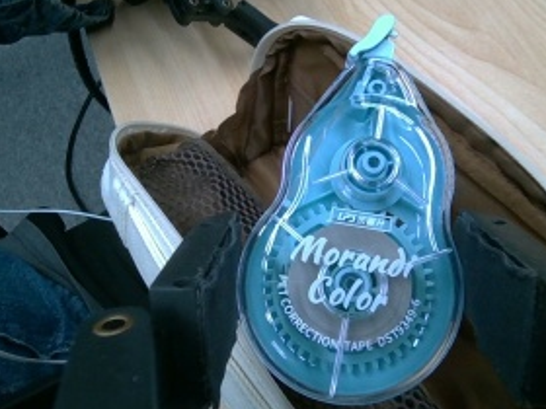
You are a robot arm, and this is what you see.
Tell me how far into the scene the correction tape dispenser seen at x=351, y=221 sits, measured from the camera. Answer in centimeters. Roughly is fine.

Its depth is about 8 cm.

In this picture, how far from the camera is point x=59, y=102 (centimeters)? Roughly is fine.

135 cm.

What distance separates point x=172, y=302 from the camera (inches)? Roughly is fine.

Looks like 3 in.

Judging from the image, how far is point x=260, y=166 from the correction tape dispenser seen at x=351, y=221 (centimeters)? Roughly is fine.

It comes to 18 cm.

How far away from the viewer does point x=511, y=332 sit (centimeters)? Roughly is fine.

7 cm from the camera.

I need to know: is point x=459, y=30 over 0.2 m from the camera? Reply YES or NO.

YES

